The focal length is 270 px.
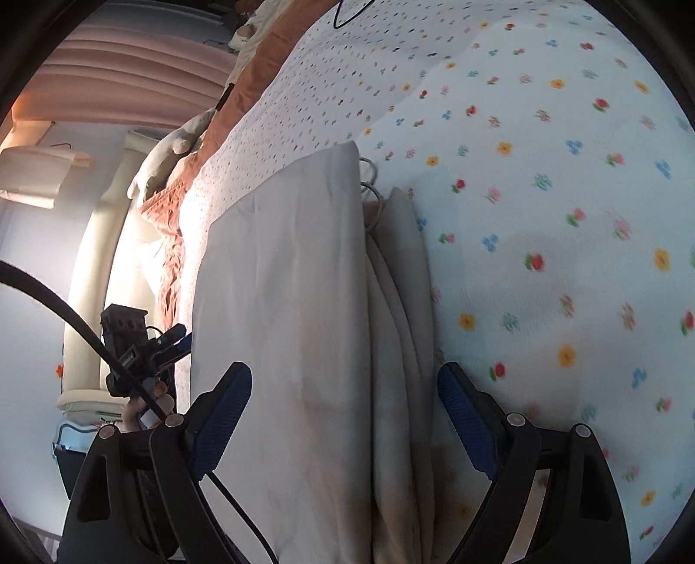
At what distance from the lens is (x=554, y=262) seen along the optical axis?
0.273ft

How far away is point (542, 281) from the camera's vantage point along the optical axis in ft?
0.28

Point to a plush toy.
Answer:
[170, 160]

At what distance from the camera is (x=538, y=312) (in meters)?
0.09

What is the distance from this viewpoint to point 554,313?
0.08 meters

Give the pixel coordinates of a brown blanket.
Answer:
[182, 195]
